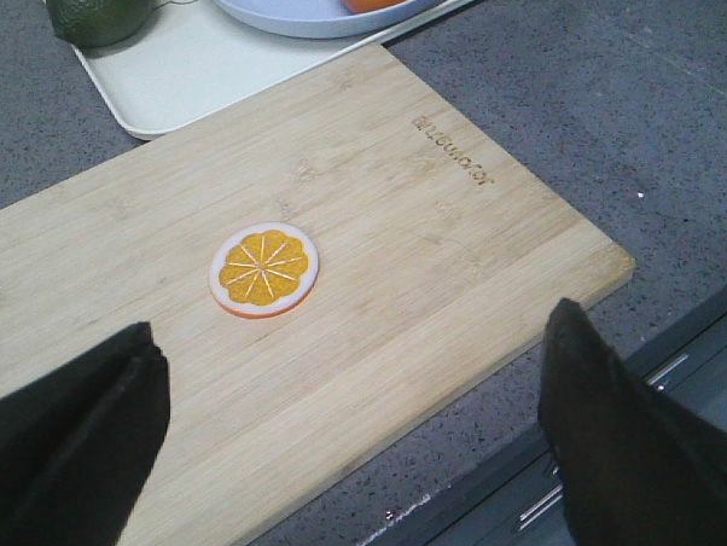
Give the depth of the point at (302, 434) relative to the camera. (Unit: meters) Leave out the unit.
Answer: 0.261
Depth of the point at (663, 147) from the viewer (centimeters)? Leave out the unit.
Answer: 35.0
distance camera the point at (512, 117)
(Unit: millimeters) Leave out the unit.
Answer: 377
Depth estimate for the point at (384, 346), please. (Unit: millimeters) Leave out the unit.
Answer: 282
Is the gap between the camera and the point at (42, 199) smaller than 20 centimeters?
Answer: No
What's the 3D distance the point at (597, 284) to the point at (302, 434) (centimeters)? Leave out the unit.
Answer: 15.8
